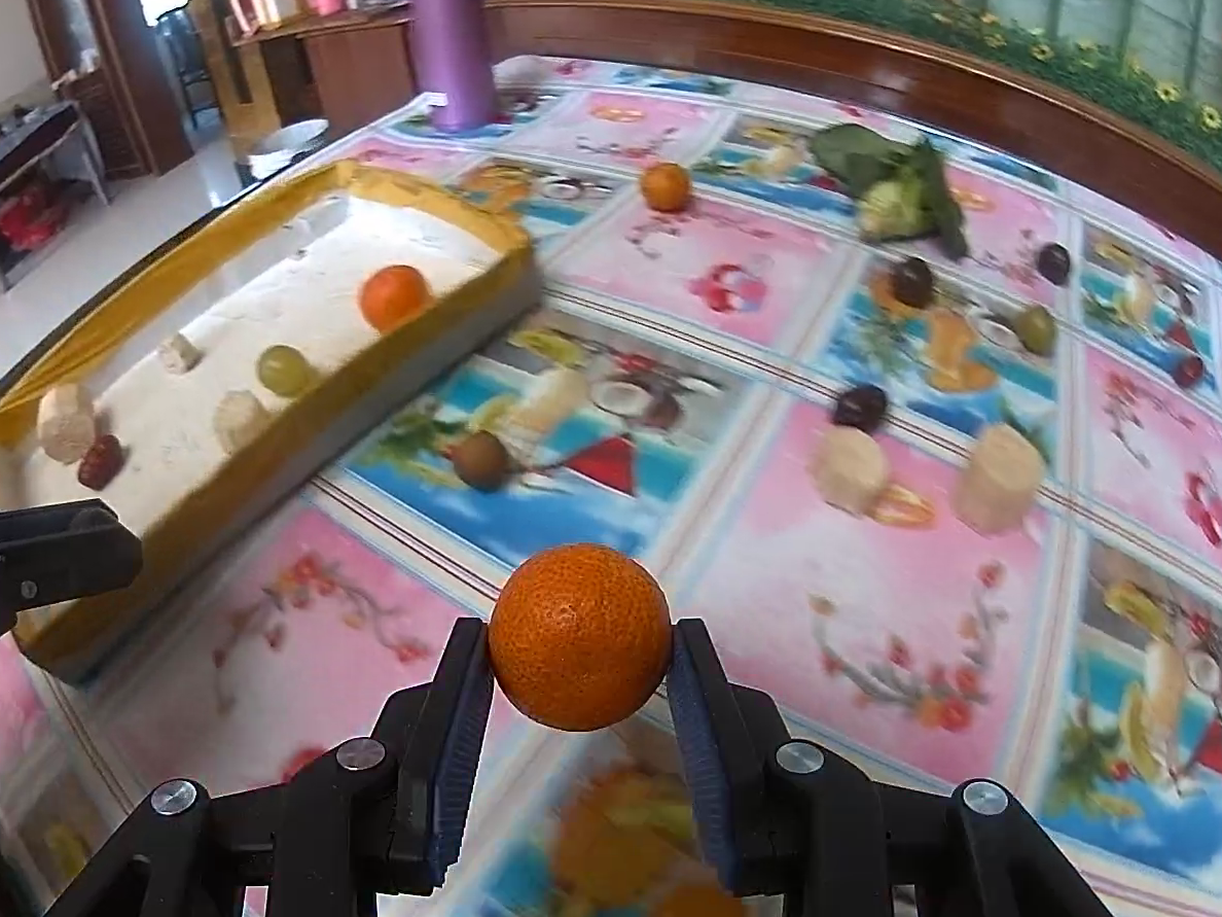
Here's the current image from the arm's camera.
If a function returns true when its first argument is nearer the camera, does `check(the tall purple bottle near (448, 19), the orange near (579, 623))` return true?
no

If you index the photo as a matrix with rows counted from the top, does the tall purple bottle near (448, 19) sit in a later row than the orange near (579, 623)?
no

